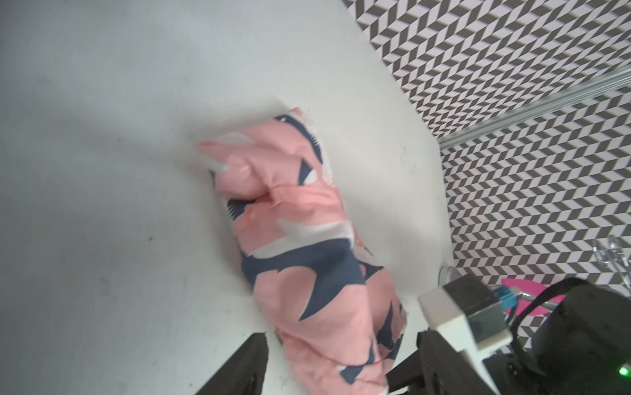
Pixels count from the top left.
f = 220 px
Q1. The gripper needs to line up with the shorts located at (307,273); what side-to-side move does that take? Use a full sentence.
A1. With respect to the gripper tips, the lateral displacement of the shorts located at (307,273) is 12 millimeters left.

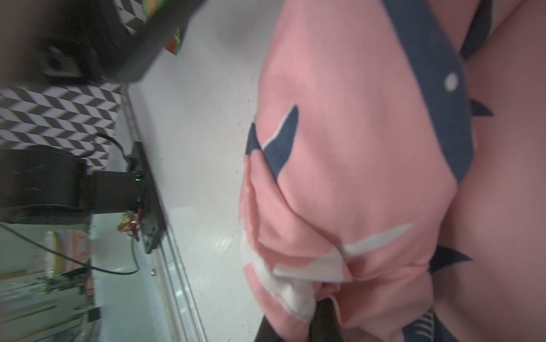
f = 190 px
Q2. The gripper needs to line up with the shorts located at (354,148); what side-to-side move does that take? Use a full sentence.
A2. With respect to the gripper tips, the lateral displacement of the shorts located at (354,148) is 18 millimeters right.

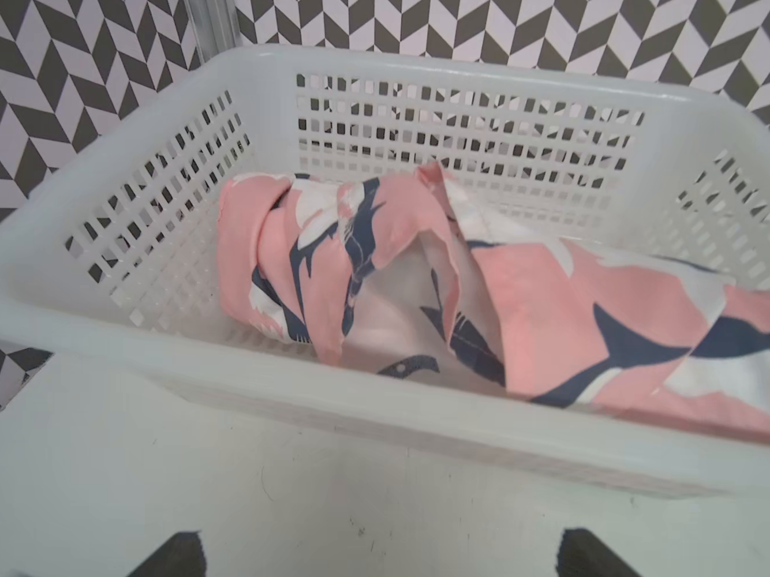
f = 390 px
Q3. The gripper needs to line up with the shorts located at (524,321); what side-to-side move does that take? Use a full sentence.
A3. With respect to the gripper tips, the lateral displacement of the shorts located at (524,321) is 68 millimeters right.

